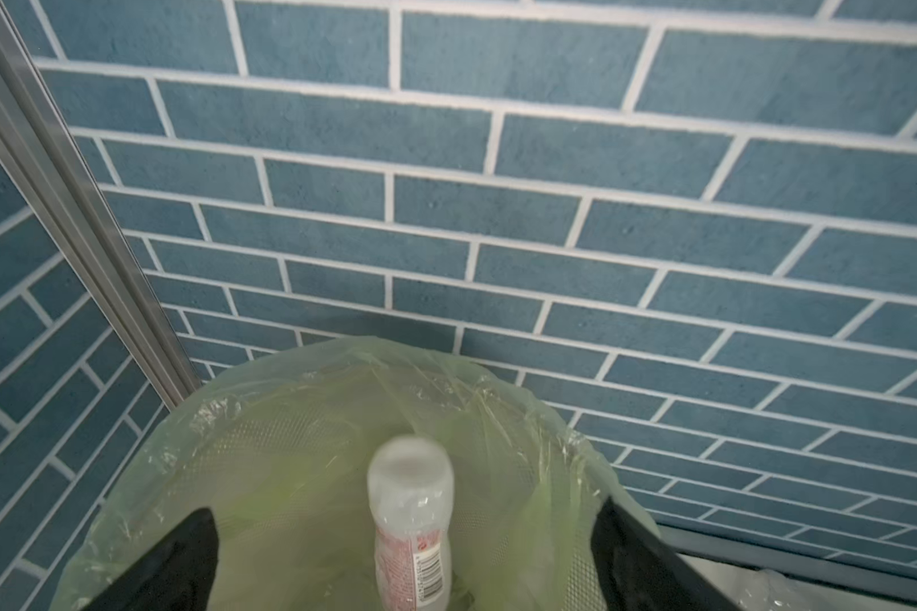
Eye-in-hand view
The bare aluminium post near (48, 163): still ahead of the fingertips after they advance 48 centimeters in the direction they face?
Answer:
no
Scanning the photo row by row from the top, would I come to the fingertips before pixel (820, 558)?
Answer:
yes
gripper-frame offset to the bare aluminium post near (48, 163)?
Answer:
249 millimeters left; 48 millimeters up; 227 millimeters forward
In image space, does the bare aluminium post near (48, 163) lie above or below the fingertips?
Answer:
above
